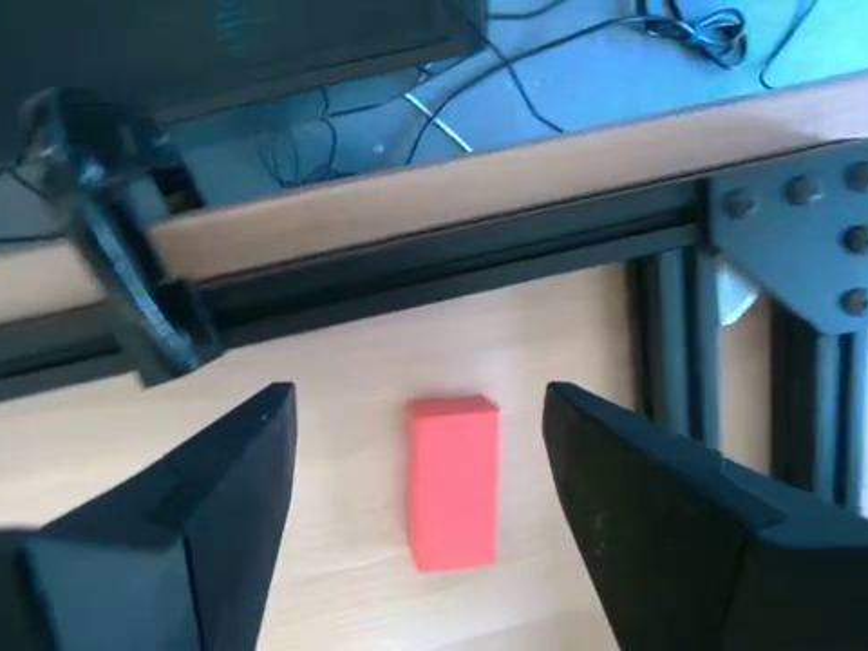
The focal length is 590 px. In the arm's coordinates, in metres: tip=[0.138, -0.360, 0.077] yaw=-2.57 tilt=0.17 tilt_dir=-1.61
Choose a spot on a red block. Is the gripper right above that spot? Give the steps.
Red block: pixel (449, 481)
Where the gripper would land: (360, 326)
Gap right in the image ≈ 0.029 m
Gap up in the image ≈ -0.049 m
Image right, in the arm's axes = (cos(yaw), sin(yaw)) = (cos(-2.57), sin(-2.57)) = (-0.841, -0.541)
Image up, in the arm's axes = (-sin(yaw), cos(yaw)) = (0.541, -0.841)
Move = gap right · image right + gap up · image up = 0.029 · (-0.841, -0.541) + (-0.049) · (0.541, -0.841) = (-0.051, 0.026) m
Target = tip + move = (0.138, -0.360) + (-0.051, 0.026) = (0.087, -0.334) m
Distance to move = √((-0.051)² + 0.026²) = 0.057 m
Lined up (within 0.02 m)? 0.057 ≥ 0.02, so no
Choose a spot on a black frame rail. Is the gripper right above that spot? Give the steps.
Black frame rail: pixel (377, 272)
Where the gripper would land: (360, 326)
Gap right in the image ≈ 0.003 m
Gap up in the image ≈ 0.019 m
Image right, in the arm's axes = (cos(yaw), sin(yaw)) = (cos(-2.57), sin(-2.57)) = (-0.841, -0.541)
Image up, in the arm's axes = (-sin(yaw), cos(yaw)) = (0.541, -0.841)
Move = gap right · image right + gap up · image up = 0.003 · (-0.841, -0.541) + 0.019 · (0.541, -0.841) = (0.008, -0.018) m
Target = tip + move = (0.138, -0.360) + (0.008, -0.018) = (0.146, -0.378) m
Distance to move = √(0.008² + (-0.018)²) = 0.01970 m
Lined up (within 0.02 m)? 0.01970 < 0.02, so yes
